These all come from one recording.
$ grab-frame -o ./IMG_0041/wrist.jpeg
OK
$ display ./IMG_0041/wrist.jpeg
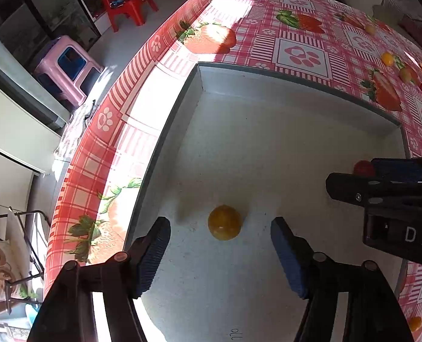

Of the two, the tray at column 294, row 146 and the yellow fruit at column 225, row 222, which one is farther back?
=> The tray.
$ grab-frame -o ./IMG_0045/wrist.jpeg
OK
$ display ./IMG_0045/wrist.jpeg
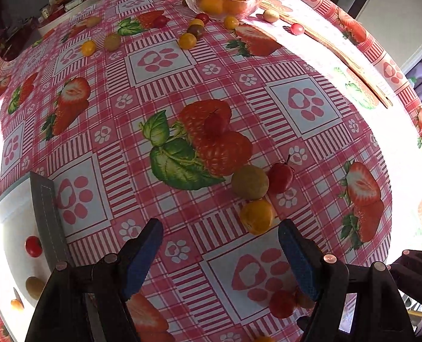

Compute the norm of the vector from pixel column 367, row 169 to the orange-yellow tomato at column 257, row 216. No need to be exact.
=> 15 cm.
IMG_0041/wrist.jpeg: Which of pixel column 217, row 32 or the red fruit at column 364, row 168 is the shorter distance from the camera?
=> The red fruit at column 364, row 168.
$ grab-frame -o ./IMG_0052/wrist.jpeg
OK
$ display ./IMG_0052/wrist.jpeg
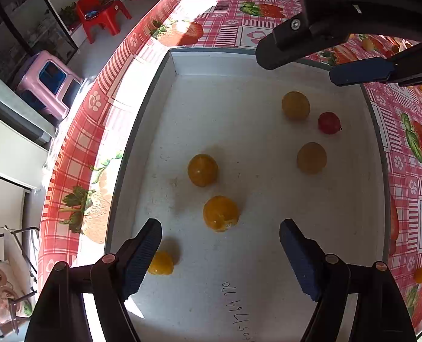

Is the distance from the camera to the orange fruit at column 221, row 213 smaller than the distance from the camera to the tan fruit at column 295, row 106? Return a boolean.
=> True
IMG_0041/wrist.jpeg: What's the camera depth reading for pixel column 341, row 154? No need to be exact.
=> 14 cm.
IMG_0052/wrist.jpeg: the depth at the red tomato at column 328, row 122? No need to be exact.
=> 14 cm.
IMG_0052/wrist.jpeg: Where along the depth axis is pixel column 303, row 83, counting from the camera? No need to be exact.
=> 17 cm.
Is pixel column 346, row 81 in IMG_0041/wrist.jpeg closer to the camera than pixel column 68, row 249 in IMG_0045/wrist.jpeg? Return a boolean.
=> False
